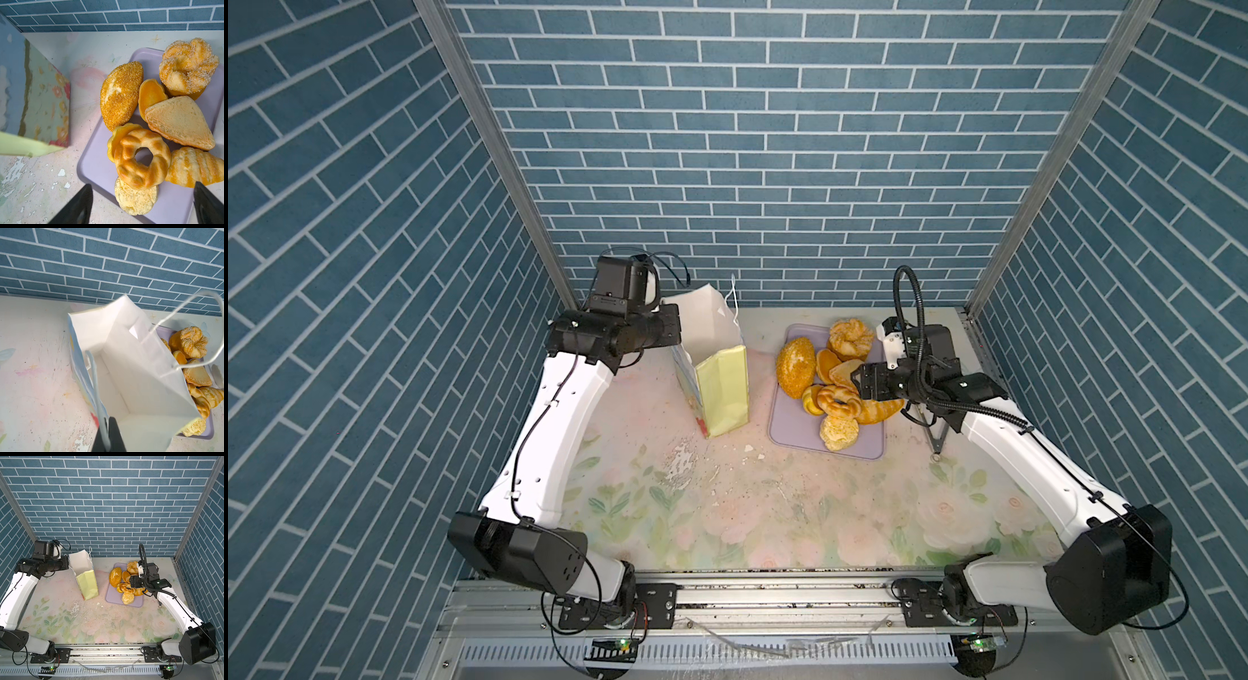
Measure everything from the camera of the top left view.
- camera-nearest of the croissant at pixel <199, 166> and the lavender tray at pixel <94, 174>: the croissant
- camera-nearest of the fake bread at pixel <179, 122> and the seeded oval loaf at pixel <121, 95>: the fake bread
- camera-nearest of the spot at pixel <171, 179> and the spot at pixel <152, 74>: the spot at pixel <171, 179>
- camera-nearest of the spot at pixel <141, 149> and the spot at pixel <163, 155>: the spot at pixel <163, 155>
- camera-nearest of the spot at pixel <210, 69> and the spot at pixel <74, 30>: the spot at pixel <210, 69>
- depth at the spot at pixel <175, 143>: 25.9 centimeters
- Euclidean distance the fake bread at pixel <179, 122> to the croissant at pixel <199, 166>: 8.3 centimeters
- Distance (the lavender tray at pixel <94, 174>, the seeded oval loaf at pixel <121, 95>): 19.0 centimeters
